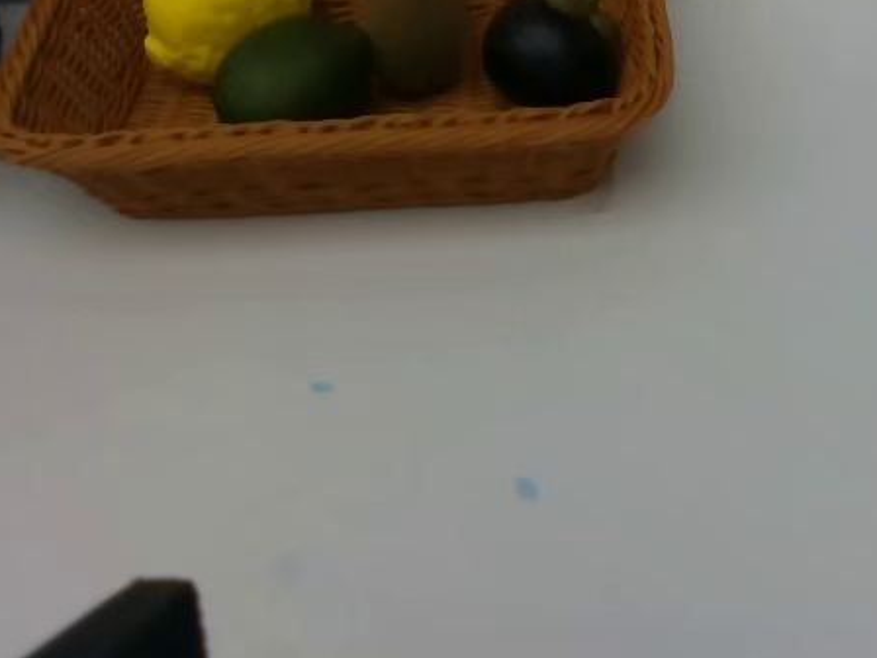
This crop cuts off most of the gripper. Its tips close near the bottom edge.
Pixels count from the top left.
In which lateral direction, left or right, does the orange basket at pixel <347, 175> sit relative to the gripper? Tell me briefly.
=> Pretty sure it's left.
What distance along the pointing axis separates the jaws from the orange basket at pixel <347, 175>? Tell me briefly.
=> Close to 0.423m.
